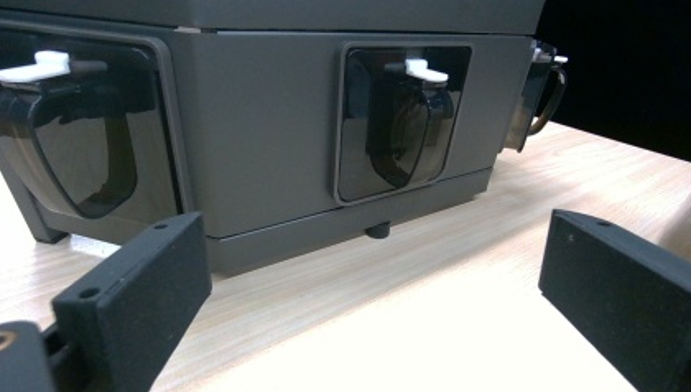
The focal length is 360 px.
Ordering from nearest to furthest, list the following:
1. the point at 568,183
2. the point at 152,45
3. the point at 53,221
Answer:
the point at 152,45 < the point at 53,221 < the point at 568,183

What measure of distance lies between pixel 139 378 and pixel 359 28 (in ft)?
0.473

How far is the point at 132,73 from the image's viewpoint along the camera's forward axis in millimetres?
126

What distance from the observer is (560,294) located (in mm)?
87

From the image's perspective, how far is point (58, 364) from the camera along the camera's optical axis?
0.053 meters

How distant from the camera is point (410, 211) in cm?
23.5

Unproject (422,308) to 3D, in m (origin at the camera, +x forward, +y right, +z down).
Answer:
(0.174, 0.037, 0.055)

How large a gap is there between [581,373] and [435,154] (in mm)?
114

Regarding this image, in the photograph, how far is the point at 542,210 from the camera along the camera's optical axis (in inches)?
10.80

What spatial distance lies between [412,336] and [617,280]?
0.103 metres

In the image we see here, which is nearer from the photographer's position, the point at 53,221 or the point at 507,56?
the point at 53,221

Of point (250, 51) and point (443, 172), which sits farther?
point (443, 172)

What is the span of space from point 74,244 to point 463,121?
9.27 inches

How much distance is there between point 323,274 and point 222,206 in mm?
65

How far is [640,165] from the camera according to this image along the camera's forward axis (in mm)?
380

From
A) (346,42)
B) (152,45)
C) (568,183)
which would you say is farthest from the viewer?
(568,183)

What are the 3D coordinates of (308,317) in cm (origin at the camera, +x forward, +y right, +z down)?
(16.4, -1.7, 5.6)

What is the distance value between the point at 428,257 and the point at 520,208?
0.110m

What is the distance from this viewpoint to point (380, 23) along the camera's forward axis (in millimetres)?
157

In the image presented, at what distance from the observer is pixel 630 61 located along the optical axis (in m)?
0.671

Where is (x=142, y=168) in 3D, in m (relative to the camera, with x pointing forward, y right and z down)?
(0.149, -0.085, -0.011)

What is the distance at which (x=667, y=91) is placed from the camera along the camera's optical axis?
24.86 inches

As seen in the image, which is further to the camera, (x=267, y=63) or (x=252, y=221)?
(x=252, y=221)
